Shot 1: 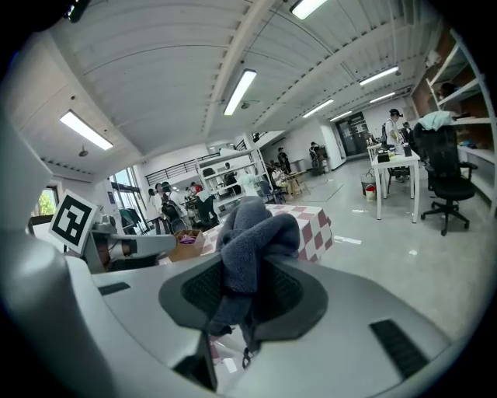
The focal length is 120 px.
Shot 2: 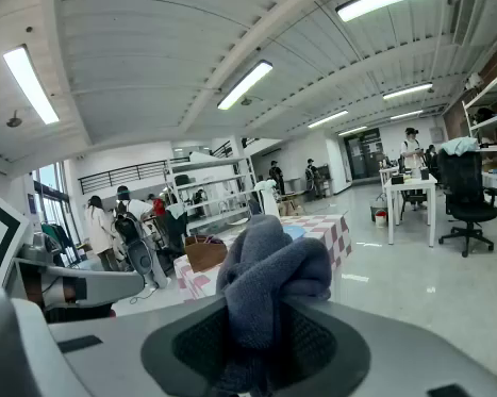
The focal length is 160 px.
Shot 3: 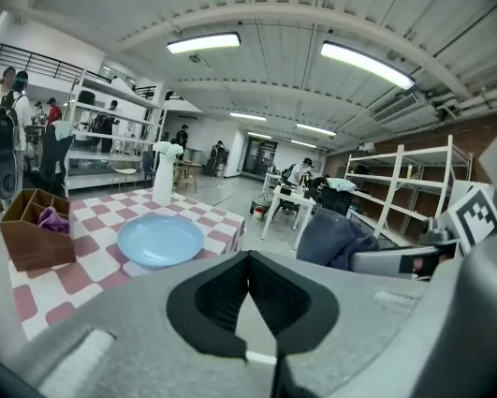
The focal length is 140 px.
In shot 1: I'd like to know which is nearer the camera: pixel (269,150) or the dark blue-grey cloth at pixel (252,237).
dark blue-grey cloth at pixel (252,237)
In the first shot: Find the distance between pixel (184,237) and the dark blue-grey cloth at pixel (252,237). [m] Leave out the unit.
0.56
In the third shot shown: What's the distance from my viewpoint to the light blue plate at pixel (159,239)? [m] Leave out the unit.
0.40
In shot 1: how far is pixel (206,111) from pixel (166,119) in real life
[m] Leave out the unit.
0.92
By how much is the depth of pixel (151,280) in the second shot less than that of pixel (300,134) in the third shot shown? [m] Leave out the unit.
2.70
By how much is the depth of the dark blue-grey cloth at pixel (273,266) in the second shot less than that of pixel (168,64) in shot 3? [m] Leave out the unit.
1.97
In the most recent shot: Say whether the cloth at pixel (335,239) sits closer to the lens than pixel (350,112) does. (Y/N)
Y.
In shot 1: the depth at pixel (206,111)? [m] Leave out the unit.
2.38
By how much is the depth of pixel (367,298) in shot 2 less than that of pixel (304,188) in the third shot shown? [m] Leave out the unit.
1.19
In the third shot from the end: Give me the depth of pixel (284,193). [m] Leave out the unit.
3.56
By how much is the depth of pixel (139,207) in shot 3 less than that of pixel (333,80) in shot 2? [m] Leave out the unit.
2.03
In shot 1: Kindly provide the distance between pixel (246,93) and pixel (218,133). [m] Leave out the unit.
1.69
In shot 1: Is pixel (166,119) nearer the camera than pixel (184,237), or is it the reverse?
pixel (184,237)
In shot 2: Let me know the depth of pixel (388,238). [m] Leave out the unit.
1.68
